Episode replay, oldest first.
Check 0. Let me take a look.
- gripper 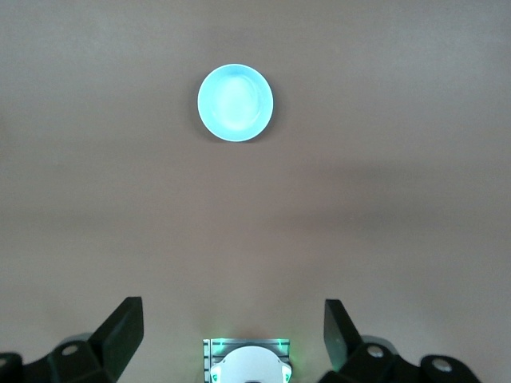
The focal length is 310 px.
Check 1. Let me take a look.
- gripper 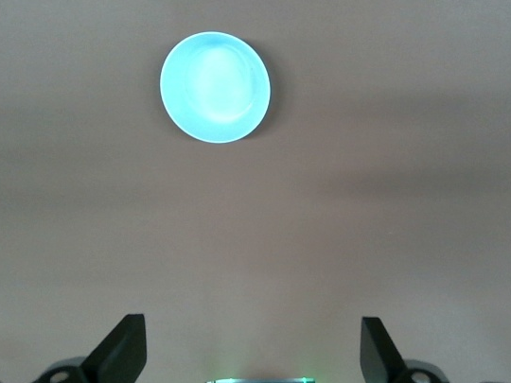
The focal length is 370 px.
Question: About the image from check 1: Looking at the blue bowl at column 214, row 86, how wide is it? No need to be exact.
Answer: 12 centimetres

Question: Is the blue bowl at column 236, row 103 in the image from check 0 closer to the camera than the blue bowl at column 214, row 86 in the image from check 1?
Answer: No

